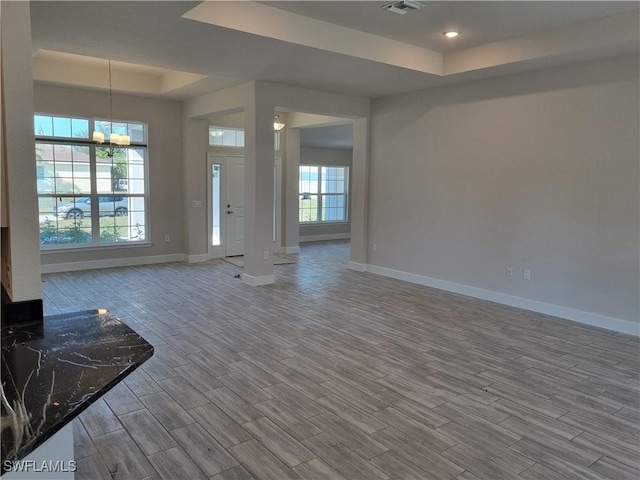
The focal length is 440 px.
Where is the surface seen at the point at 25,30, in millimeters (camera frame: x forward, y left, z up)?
(1854, 1228, 874)

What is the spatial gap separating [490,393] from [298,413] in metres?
1.39

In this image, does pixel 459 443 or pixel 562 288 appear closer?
pixel 459 443

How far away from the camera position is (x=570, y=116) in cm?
483

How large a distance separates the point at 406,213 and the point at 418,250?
0.60 meters

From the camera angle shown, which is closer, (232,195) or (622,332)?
(622,332)

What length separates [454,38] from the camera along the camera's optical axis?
188 inches

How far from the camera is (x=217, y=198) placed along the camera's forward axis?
831 cm

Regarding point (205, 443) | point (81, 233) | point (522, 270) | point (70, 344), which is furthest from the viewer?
point (81, 233)

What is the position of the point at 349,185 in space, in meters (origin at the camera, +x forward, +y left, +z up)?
(12.52, -0.83, 1.53)

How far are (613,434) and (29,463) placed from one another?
3002mm

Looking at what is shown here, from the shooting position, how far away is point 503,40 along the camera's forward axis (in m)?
4.78

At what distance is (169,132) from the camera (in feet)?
25.6

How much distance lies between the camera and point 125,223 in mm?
7656

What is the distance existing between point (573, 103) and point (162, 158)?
626 cm

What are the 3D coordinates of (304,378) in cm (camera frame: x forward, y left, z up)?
(336, 12, -105)

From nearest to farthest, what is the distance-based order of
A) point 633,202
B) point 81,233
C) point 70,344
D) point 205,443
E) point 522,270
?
point 70,344 → point 205,443 → point 633,202 → point 522,270 → point 81,233

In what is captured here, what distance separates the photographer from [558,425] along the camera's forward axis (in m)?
2.76

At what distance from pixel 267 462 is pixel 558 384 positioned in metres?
2.29

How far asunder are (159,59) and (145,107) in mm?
2929

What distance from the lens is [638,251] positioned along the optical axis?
14.5 ft

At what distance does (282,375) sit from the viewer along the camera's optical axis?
134 inches

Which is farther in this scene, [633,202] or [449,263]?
[449,263]
